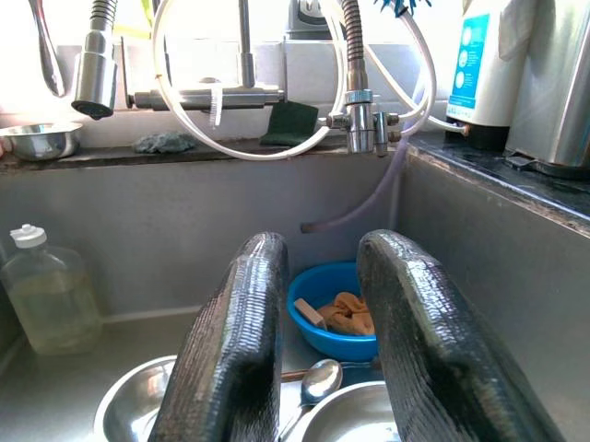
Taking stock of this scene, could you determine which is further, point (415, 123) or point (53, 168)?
point (53, 168)

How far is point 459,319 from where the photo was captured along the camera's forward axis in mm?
60

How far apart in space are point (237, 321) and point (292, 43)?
0.484 meters

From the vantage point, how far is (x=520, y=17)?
0.369 metres

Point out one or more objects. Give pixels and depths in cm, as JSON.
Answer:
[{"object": "spoon", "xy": [319, 380], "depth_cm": 40.0}]

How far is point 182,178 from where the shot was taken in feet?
1.520

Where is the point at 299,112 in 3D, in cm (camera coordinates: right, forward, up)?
(0.5, 50.5, 14.6)

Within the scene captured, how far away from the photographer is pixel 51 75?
454 millimetres

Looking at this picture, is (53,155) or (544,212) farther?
(53,155)

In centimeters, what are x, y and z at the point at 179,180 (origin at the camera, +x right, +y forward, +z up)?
(-14.7, 46.3, 4.9)

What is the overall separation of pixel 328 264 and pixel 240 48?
31.4 centimetres

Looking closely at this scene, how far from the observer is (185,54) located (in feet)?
1.484

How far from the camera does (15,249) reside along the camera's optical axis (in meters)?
0.435

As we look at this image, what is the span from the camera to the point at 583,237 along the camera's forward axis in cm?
25.2

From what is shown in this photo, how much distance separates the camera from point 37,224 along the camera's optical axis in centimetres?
44.7

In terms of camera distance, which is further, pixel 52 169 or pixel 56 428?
pixel 52 169

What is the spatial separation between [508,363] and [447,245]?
14.80 inches

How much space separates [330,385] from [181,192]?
11.51 inches
